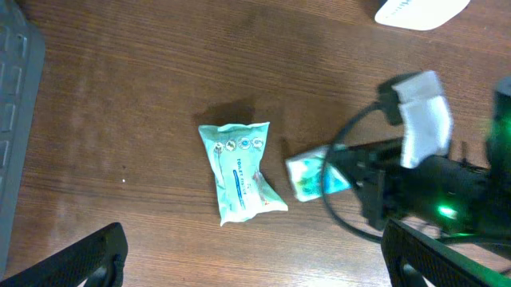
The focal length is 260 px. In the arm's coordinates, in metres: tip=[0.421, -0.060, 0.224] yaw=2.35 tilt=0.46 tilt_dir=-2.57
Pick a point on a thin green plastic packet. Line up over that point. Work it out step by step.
Thin green plastic packet: at (235, 142)
Spot straight below the gripper: (236, 172)
Error right in the image: about -0.002 m
Error up in the image: about 0.034 m
Image right, in the arm's axes = (cos(yaw), sin(yaw)) = (cos(2.35), sin(2.35)) = (-0.703, 0.711)
Image up, in the arm's axes = (-sin(yaw), cos(yaw)) = (-0.711, -0.703)
Move = error right * image right + error up * image up = -0.002 * (-0.703, 0.711) + 0.034 * (-0.711, -0.703) = (-0.023, -0.025) m
Target = tip + move = (0.421, -0.060) + (-0.023, -0.025) = (0.398, -0.085) m
Distance to move = sqrt((-0.023)^2 + (-0.025)^2) = 0.034 m
Lined up to begin with (within 0.02 m)? 0.034 >= 0.02, so no
